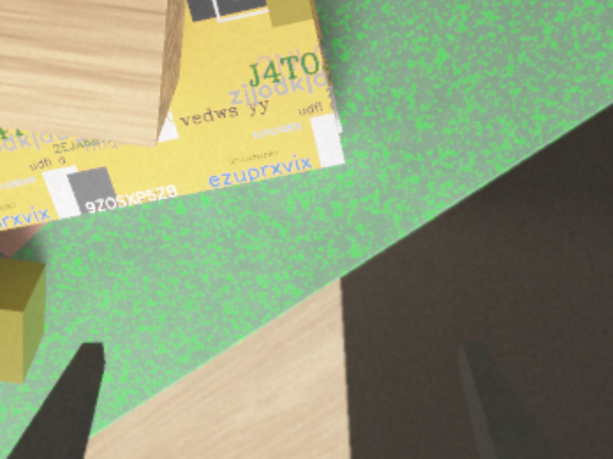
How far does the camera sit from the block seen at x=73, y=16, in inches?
From the viewpoint of this photo, the block seen at x=73, y=16 is 9.1 inches away.
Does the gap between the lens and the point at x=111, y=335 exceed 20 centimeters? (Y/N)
Y
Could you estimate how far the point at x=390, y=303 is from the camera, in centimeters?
Seen from the camera, the point at x=390, y=303 lies at a depth of 100.4 centimeters.
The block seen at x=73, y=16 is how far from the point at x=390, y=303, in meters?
The actual distance between the point at x=390, y=303 and the block seen at x=73, y=16 is close to 0.798 meters.
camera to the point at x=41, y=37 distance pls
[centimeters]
The point at x=41, y=37 is at a depth of 23.4 centimeters.
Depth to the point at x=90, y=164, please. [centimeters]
Seen from the camera, the point at x=90, y=164 lies at a depth of 30.9 centimeters.
